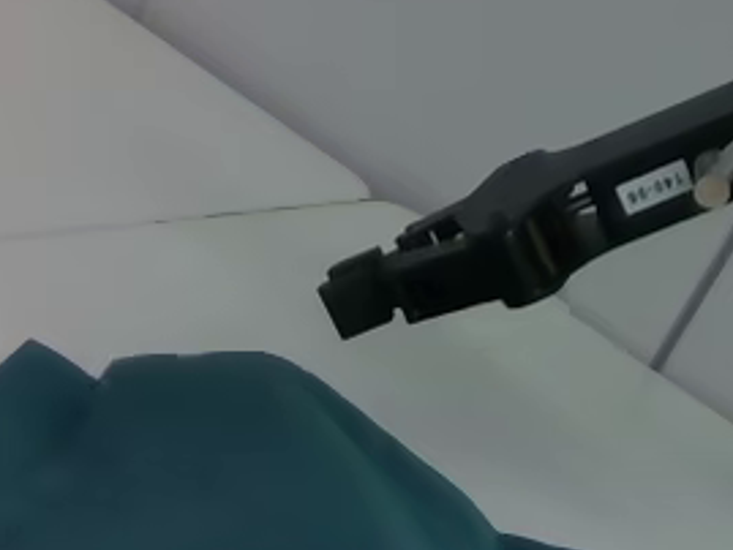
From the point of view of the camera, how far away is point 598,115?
0.870m

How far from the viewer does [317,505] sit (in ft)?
1.793

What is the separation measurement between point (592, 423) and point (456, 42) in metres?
0.254

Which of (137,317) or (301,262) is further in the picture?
(301,262)

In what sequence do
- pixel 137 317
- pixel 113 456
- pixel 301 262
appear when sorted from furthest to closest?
pixel 301 262 > pixel 137 317 > pixel 113 456

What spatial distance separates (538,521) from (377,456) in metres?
0.078

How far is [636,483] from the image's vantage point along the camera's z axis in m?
0.711

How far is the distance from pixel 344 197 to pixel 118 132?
132 millimetres

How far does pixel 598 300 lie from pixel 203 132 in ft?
0.742

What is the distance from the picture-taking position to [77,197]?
71.6 centimetres

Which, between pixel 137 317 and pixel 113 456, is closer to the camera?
pixel 113 456

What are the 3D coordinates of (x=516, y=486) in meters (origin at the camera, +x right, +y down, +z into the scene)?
(0.059, 0.084, 0.652)

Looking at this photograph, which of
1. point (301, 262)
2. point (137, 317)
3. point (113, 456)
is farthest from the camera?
point (301, 262)

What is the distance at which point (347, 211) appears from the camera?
2.830 feet

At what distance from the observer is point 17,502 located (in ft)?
1.574

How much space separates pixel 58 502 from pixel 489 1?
0.486 meters

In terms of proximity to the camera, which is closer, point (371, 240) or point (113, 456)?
point (113, 456)

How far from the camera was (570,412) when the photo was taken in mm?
754

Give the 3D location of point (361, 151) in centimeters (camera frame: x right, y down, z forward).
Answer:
(-0.3, -7.0, 94.0)

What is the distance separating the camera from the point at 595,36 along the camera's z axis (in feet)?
2.845

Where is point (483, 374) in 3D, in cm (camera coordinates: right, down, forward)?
(5.3, 4.5, 74.6)

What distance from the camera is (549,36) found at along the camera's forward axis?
879 millimetres

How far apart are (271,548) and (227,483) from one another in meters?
0.033
